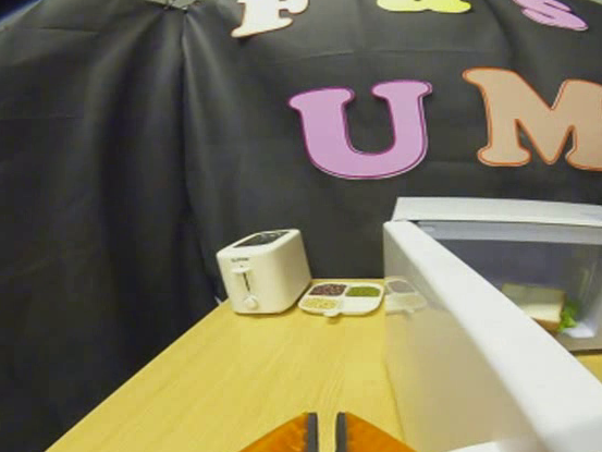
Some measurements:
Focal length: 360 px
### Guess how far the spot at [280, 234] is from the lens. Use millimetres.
762 millimetres

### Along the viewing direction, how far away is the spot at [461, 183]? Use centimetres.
68.3 centimetres

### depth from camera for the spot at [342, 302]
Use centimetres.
64.8 centimetres

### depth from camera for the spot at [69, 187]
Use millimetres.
604 millimetres

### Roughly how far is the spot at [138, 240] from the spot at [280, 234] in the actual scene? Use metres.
0.333 metres

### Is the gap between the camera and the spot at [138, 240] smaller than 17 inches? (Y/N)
N

